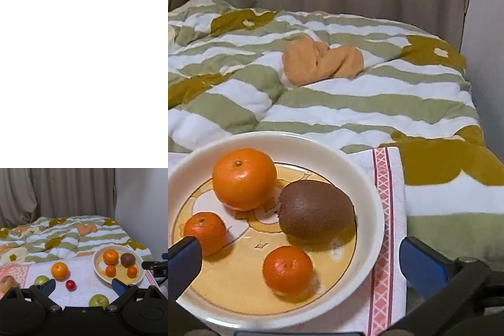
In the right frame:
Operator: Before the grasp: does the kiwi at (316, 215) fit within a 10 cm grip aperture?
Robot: Yes
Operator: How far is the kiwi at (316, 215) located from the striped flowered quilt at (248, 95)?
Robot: 51.8 cm
